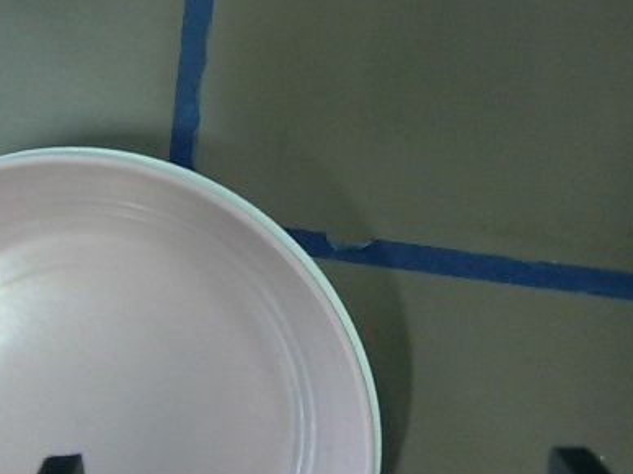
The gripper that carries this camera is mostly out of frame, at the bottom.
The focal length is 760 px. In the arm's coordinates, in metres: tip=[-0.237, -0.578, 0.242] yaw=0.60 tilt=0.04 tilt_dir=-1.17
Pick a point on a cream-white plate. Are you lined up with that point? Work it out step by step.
Cream-white plate: at (93, 302)
Going straight down, the gripper lands at: (291, 308)
Gap right in the image ≈ -0.077 m
Gap up in the image ≈ -0.002 m
Image right, in the arm's axes = (cos(yaw), sin(yaw)) = (cos(0.60), sin(0.60)) = (0.825, 0.565)
Image up, in the arm's axes = (-sin(yaw), cos(yaw)) = (-0.565, 0.825)
Move = gap right · image right + gap up · image up = -0.077 · (0.825, 0.565) + (-0.002) · (-0.565, 0.825) = (-0.062, -0.045) m
Target = tip + move = (-0.237, -0.578) + (-0.062, -0.045) = (-0.299, -0.623) m
Distance to move = √((-0.062)² + (-0.045)²) = 0.077 m
Lined up (within 0.02 m)? 0.077 ≥ 0.02, so no
